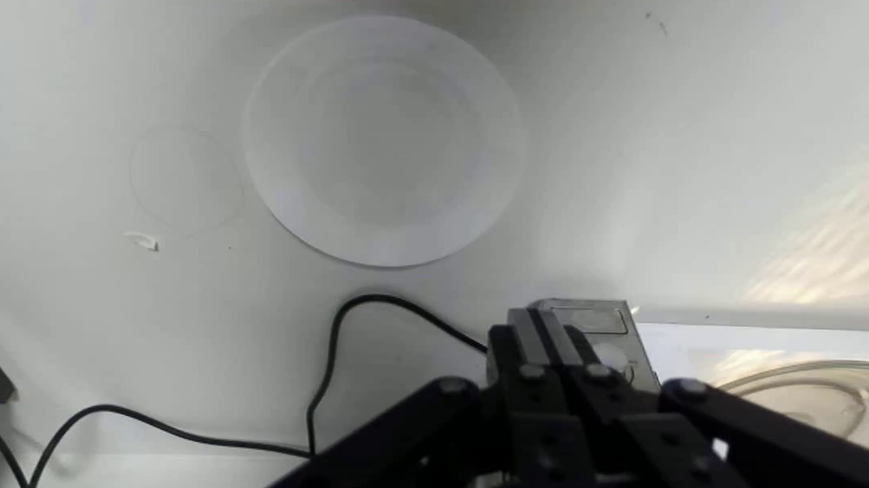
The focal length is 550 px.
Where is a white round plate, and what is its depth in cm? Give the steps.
Position in the image: (383, 135)
Edges: (257, 86), (511, 197)
Size in the image = sqrt((511 - 257)**2 + (197 - 86)**2) = 277 px
Real size ~ 19.0 cm
Distance = focal length * real size / size in the image = 550 * 19.0 / 277 = 37.7 cm
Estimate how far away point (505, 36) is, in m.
0.34
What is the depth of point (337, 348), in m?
0.54
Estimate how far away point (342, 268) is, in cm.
46.9
